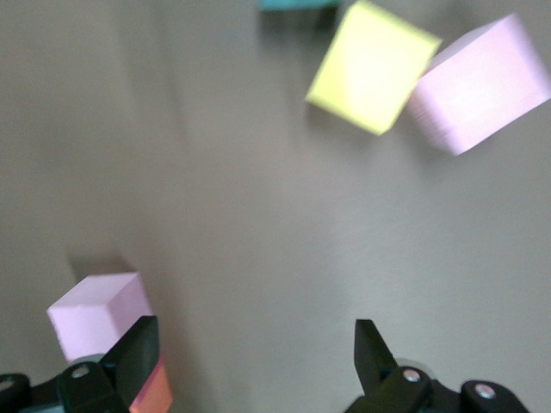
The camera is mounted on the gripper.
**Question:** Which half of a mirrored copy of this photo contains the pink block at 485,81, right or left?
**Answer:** Left

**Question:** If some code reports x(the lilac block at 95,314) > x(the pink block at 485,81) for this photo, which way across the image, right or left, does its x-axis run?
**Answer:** Left

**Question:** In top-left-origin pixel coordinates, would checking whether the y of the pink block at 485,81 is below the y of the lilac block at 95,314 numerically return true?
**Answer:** Yes

